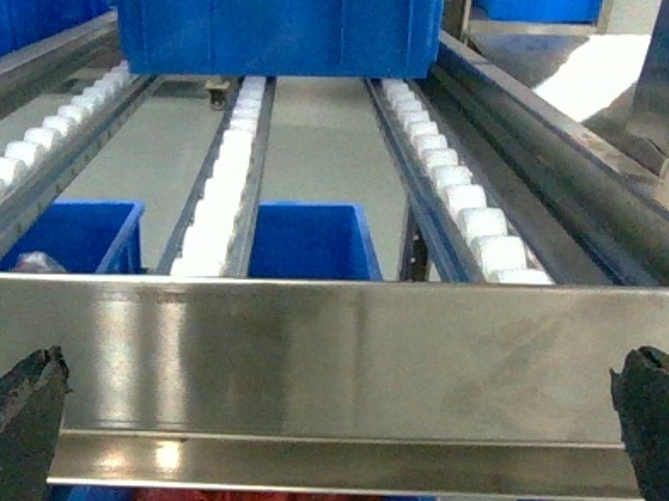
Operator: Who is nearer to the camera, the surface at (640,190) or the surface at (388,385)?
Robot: the surface at (388,385)
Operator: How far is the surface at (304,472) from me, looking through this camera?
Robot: 0.285 m
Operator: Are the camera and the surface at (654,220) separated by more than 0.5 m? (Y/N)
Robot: N
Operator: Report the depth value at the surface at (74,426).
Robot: 0.262 m
